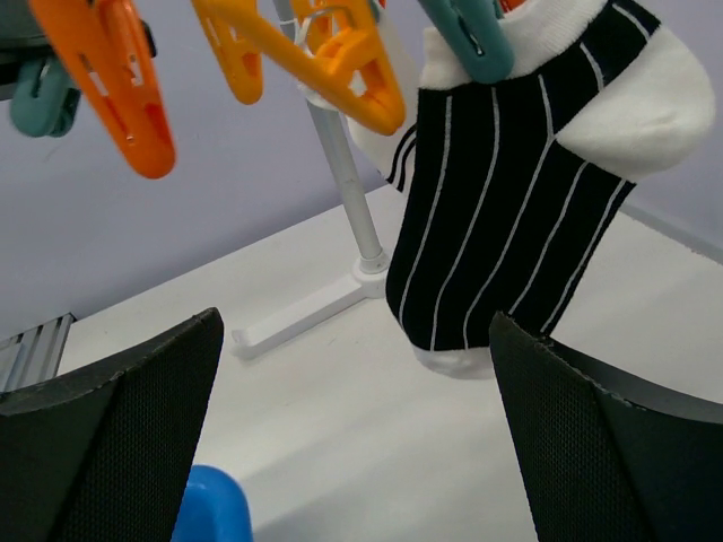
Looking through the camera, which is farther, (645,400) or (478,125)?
(478,125)

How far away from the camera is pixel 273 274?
1.964 feet

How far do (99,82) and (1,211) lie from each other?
57.5 cm

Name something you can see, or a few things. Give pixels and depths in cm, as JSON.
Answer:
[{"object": "orange pegs", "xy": [340, 58], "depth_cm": 12.2}, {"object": "teal peg", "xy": [469, 34], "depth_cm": 13.0}]

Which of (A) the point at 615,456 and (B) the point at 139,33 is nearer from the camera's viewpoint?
(A) the point at 615,456

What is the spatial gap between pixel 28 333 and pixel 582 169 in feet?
2.515

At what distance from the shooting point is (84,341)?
0.597 m

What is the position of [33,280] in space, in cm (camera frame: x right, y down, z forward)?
(-46.8, 1.4, 62.0)

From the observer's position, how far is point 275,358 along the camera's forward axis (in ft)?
1.569

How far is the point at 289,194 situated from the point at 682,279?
1.670 feet

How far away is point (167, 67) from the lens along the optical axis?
0.540 metres

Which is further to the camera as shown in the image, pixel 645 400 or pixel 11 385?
pixel 11 385

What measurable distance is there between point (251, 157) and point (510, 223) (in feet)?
1.761

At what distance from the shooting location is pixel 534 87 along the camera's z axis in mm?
137

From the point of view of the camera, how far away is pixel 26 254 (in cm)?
60.0

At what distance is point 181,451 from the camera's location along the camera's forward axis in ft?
0.383

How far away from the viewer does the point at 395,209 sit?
64.6 cm

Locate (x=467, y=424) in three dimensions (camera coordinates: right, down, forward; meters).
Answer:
(0.086, 0.127, 0.365)
